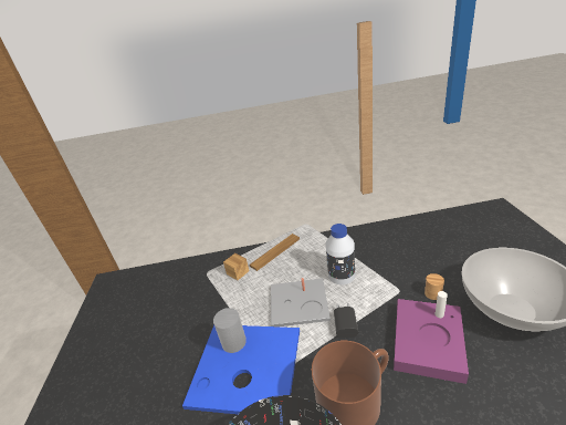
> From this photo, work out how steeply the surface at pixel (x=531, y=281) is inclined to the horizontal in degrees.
46
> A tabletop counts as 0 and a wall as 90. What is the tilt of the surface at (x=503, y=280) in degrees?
42
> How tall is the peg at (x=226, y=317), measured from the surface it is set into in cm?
6
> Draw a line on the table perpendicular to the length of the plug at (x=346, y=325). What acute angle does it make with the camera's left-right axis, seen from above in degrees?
7
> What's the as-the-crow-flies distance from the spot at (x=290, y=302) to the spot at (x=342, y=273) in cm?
12
